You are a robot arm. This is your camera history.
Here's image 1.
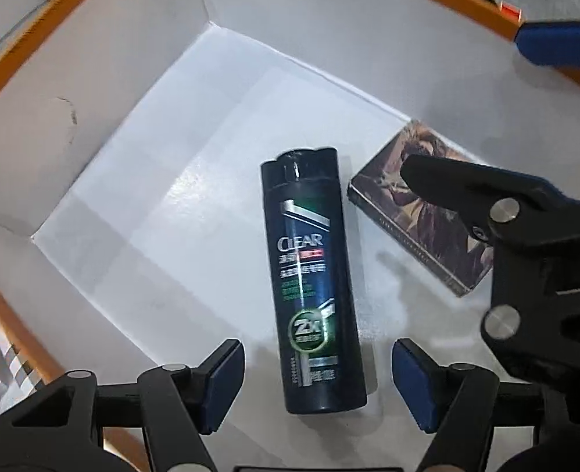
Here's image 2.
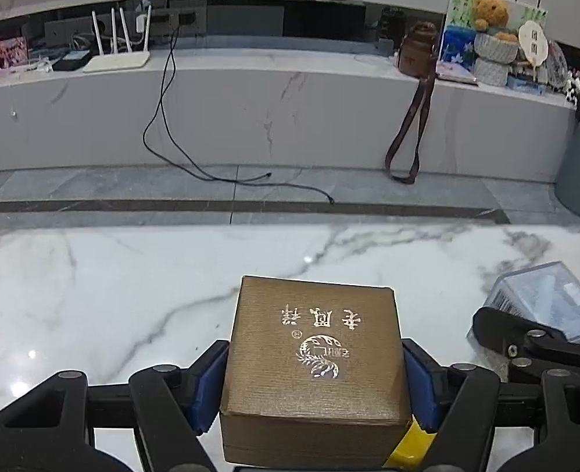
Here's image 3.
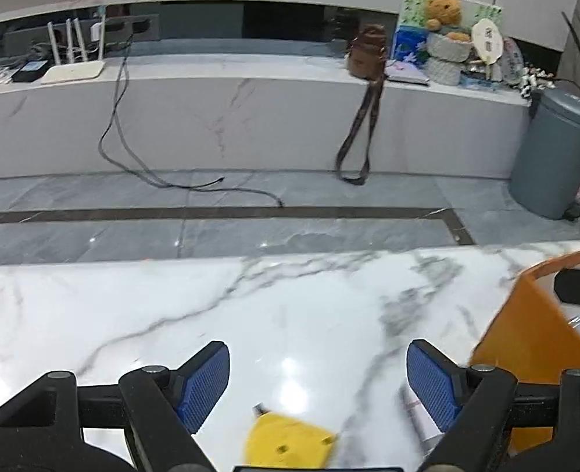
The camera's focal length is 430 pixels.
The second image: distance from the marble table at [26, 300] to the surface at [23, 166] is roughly 1188 mm
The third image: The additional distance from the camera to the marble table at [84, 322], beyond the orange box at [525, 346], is 86 mm.
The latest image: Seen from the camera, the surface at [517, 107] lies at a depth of 1247 mm.
